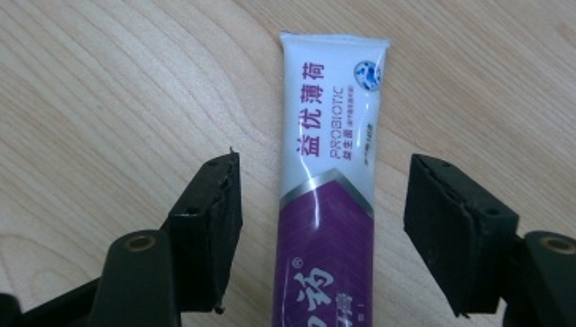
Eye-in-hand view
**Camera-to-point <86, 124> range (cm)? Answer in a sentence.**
The camera is separated from point <86, 124> by 13.9 cm.

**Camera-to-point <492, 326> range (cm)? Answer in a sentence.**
The camera is separated from point <492, 326> by 13.2 cm.

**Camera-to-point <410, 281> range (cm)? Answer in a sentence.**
The camera is separated from point <410, 281> by 13.3 cm.

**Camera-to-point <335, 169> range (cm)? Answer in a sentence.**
The camera is separated from point <335, 169> by 12.0 cm.

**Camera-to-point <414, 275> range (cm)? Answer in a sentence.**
The camera is separated from point <414, 275> by 13.4 cm.

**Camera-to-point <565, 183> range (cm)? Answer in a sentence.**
The camera is separated from point <565, 183> by 14.4 cm.

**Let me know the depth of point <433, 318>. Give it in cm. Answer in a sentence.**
The z-distance from the camera to point <433, 318> is 13.1 cm.

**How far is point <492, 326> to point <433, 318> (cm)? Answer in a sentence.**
Point <492, 326> and point <433, 318> sit about 2.3 cm from each other.

